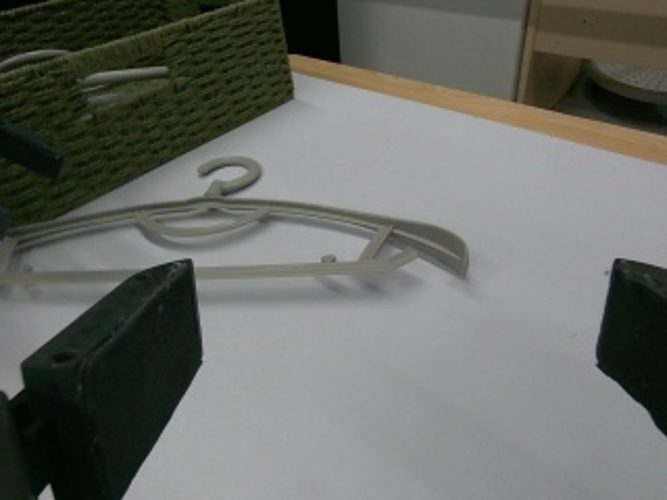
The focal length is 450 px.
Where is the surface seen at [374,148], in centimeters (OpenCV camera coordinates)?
(4.1, -10.1, 44.9)

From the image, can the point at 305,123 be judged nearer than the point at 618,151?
No

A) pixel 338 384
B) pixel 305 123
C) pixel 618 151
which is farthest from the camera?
pixel 305 123

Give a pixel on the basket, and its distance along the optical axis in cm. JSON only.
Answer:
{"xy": [178, 63], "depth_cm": 44.5}

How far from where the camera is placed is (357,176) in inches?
16.39

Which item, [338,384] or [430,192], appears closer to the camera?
[338,384]

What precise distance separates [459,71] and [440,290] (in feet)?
4.695

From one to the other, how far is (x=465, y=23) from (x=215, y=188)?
1.322m

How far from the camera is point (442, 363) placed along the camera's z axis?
10.16 inches

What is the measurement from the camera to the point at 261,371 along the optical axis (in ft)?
0.883

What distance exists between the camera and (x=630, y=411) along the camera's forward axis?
0.222 meters

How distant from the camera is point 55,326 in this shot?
319 millimetres

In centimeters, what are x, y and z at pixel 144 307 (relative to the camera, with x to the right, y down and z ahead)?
(-3.1, 0.9, 7.6)

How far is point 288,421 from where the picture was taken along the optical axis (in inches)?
9.59

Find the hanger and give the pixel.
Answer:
[261, 213]

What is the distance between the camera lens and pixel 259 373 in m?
0.268

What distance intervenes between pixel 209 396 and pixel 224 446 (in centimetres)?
3.3

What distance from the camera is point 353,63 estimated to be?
1771 mm
